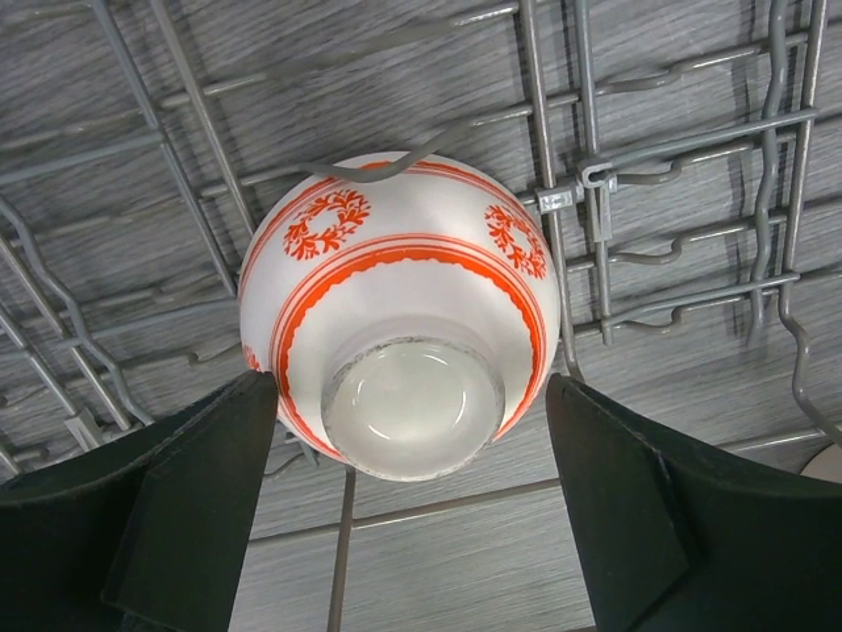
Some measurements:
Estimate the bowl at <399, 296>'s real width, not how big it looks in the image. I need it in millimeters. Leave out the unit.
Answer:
98
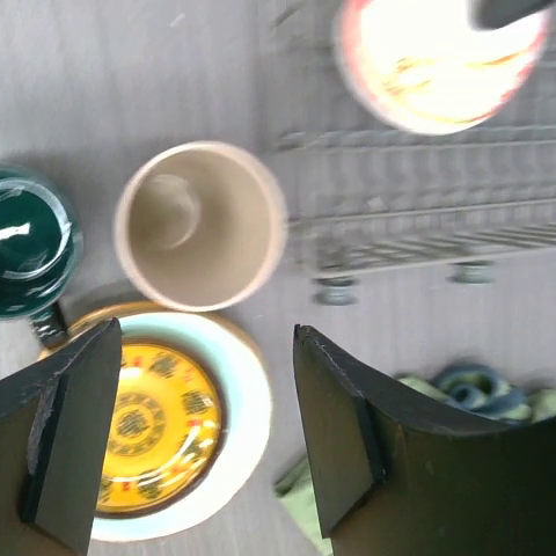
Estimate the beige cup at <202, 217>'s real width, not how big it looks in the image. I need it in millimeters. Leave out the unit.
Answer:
91
